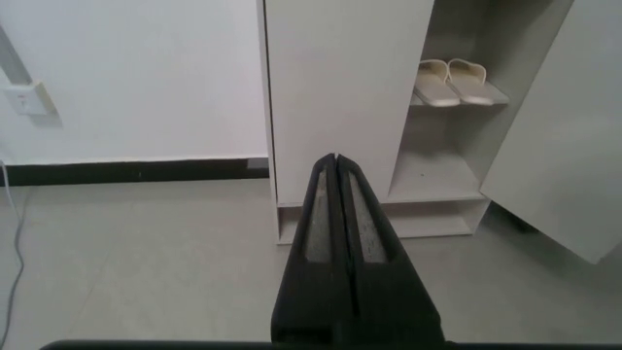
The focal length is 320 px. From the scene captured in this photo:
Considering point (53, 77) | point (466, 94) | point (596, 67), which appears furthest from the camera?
point (53, 77)

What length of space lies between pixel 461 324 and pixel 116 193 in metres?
0.99

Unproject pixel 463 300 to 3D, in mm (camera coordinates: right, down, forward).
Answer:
(357, 283, 735)

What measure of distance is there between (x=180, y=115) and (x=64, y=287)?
500 millimetres

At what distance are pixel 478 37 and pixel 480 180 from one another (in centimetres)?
36.0

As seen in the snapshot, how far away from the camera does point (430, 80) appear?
2.300 feet

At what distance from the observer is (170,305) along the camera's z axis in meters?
0.70

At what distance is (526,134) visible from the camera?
0.64 metres

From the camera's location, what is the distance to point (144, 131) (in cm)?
88.9

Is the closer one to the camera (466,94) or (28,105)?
(466,94)

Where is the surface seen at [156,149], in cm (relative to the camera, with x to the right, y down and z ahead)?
(-45.1, -9.0, 92.8)

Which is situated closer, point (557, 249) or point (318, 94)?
point (318, 94)

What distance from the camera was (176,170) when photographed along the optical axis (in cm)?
96.9

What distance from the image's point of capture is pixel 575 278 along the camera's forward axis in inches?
31.17

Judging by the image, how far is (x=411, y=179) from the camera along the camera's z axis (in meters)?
0.82

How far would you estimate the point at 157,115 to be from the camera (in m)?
0.86

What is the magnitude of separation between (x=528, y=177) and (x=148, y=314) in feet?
2.86

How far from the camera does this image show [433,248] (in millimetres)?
843

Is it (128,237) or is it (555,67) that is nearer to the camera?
(555,67)

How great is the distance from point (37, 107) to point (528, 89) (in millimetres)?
1140

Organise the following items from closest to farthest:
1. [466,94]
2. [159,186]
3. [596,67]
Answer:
[596,67] < [466,94] < [159,186]

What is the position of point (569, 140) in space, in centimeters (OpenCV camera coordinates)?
(47.9, -7.3, 57.9)

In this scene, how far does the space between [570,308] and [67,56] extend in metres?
1.33
